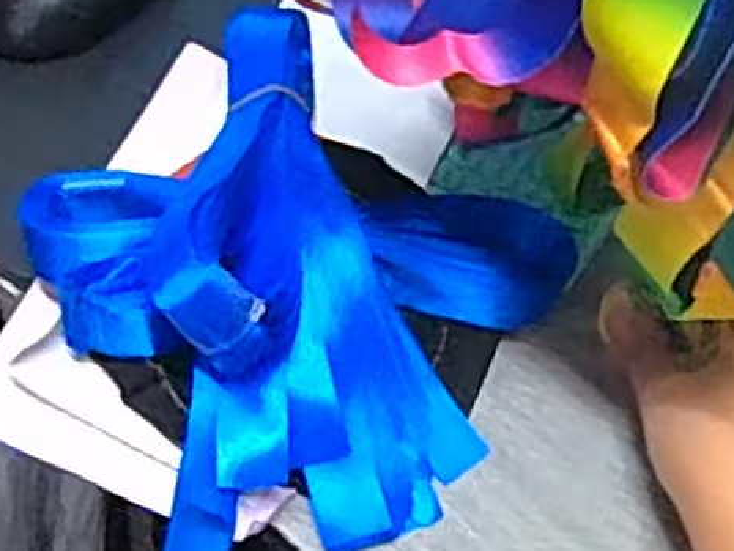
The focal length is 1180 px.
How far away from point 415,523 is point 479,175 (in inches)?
6.31

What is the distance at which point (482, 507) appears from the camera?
44.3cm

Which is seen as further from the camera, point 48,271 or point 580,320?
point 580,320

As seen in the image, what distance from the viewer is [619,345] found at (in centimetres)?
48.7

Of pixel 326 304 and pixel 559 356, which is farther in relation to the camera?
pixel 559 356

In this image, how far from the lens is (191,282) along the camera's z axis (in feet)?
1.290

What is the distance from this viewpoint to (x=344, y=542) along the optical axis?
0.422m

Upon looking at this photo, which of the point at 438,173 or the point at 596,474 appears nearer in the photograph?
the point at 596,474

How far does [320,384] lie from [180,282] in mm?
64

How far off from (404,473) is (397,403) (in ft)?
0.084

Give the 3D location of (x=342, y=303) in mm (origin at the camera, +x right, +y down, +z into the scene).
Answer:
(-9, 10, 436)

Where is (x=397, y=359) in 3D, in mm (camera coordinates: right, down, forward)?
(11, 32, 449)

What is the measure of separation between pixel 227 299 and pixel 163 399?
70 mm

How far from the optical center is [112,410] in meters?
0.458

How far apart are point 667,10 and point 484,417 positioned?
0.653 feet

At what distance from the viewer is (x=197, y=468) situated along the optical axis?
0.411 m

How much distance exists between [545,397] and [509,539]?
0.063 m

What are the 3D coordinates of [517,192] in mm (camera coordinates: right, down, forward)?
(65, -36, 517)

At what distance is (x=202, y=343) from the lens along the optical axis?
40.2 centimetres

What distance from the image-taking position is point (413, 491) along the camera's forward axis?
43.6 centimetres

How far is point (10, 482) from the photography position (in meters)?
0.636
